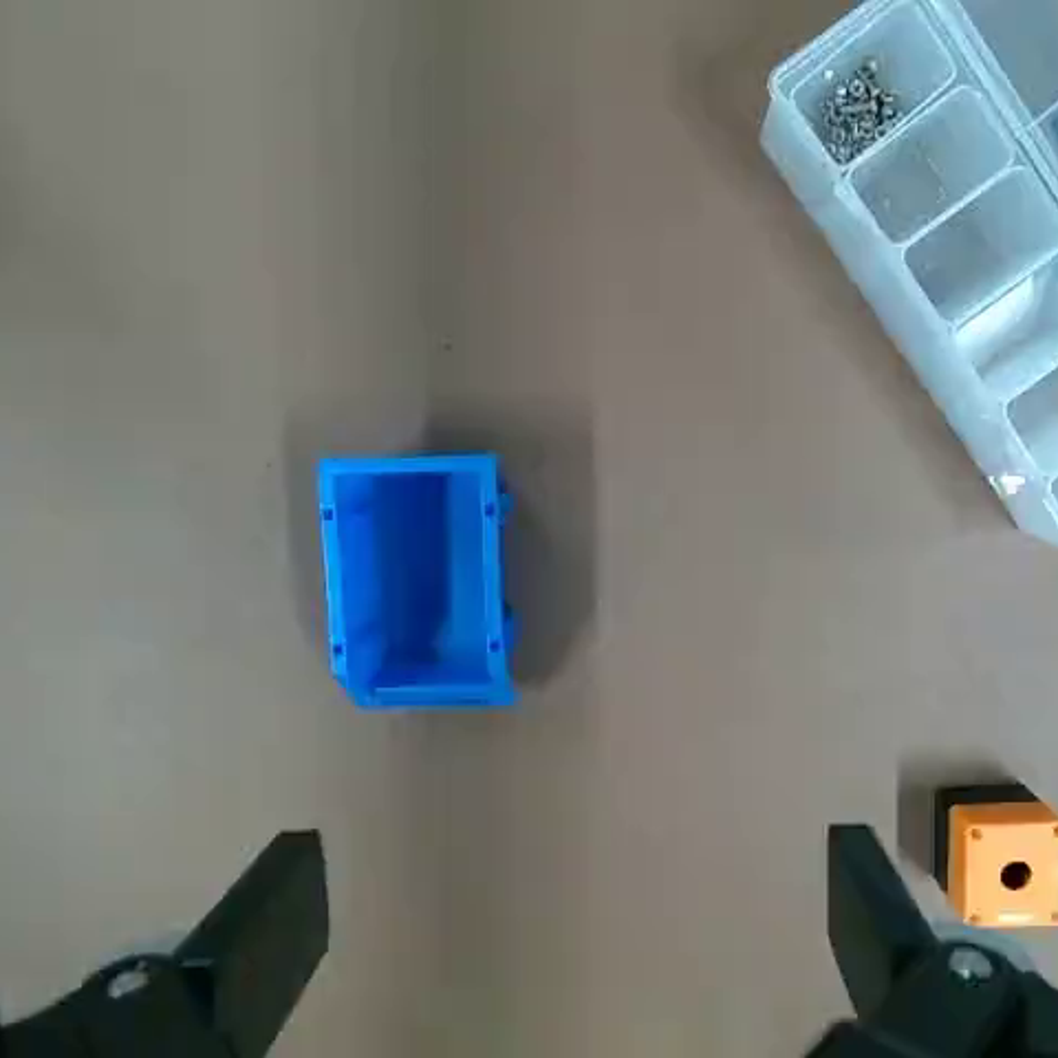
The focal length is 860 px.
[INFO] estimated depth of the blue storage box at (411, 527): 618 millimetres
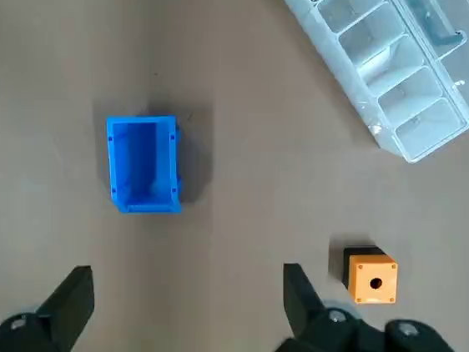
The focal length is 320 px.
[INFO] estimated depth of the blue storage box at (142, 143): 607 millimetres
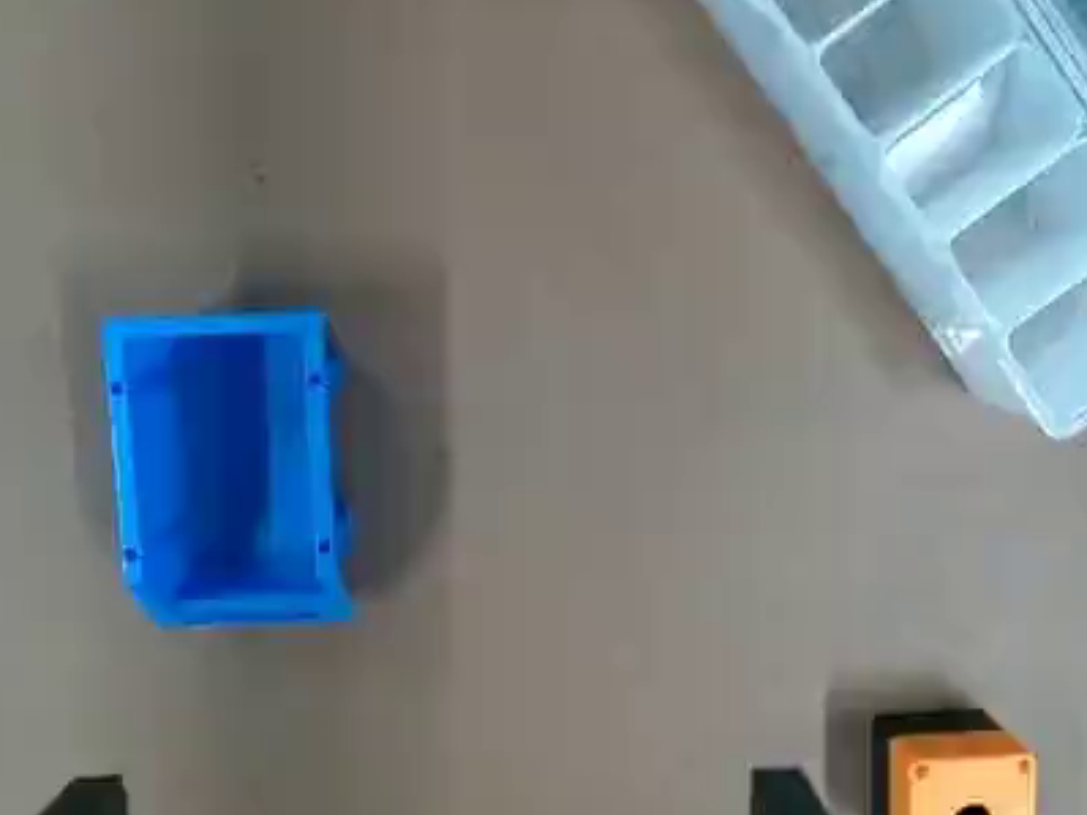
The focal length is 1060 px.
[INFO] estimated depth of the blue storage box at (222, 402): 619 millimetres
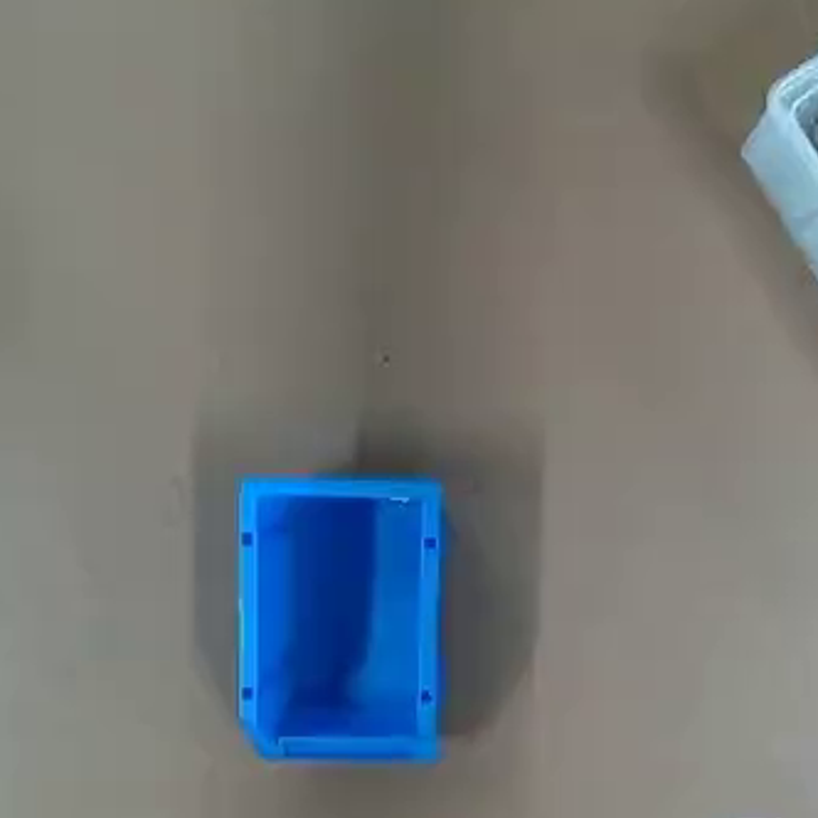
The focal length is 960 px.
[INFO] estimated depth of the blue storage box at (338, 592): 616 millimetres
